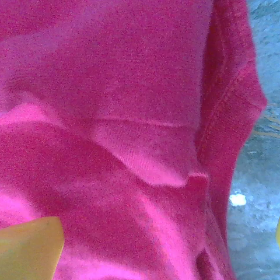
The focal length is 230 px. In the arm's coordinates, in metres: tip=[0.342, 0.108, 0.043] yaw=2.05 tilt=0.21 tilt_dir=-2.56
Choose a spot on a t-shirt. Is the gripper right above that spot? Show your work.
T-shirt: at (126, 116)
Where the gripper would land: (170, 221)
Error right in the image ≈ -0.014 m
Error up in the image ≈ 0.046 m
Image right, in the arm's axes = (cos(yaw), sin(yaw)) = (cos(2.05), sin(2.05)) = (-0.461, 0.887)
Image up, in the arm's axes = (-sin(yaw), cos(yaw)) = (-0.887, -0.461)
Move = error right · image right + error up · image up = -0.014 · (-0.461, 0.887) + 0.046 · (-0.887, -0.461) = (-0.034, -0.034) m
New position = tip + move = (0.342, 0.108) + (-0.034, -0.034) = (0.308, 0.074) m
Distance to move = √((-0.034)² + (-0.034)²) = 0.048 m
Lined up (within 0.02 m)? 0.048 ≥ 0.02, so no
